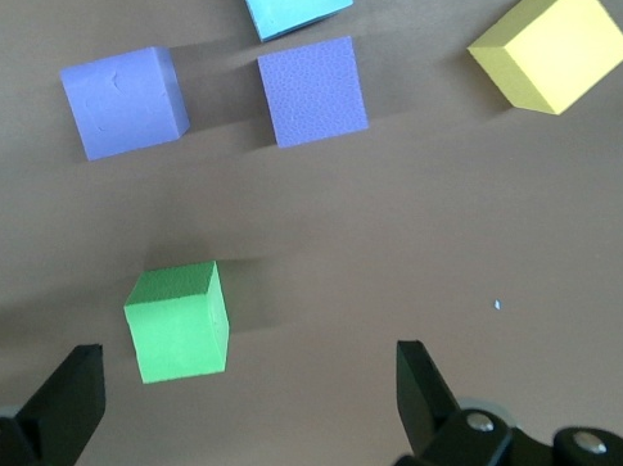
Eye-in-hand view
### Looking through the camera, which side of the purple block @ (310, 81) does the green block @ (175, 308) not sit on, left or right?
Right

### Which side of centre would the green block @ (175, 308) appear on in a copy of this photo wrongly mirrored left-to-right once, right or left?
Right

